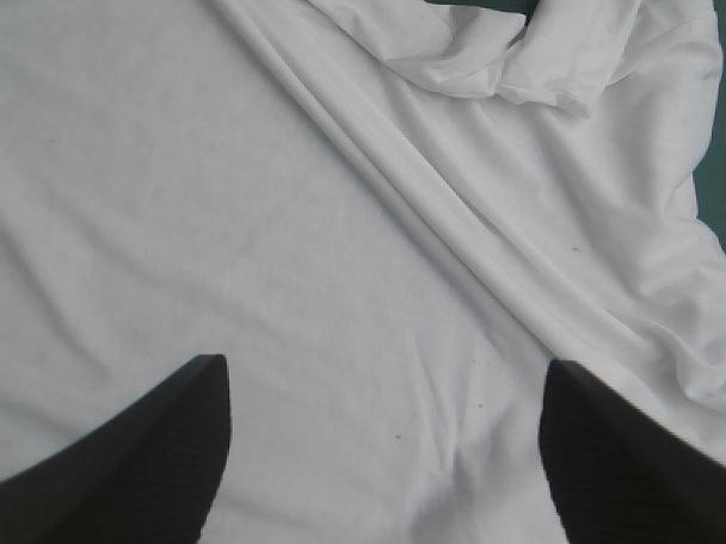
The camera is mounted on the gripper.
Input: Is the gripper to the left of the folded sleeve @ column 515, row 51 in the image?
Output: yes
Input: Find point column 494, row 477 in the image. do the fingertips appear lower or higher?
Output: higher
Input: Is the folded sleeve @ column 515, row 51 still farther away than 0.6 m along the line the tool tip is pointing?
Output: no
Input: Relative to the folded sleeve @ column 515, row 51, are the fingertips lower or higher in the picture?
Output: lower
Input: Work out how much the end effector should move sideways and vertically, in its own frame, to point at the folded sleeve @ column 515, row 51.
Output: right by 0.083 m, up by 0.055 m
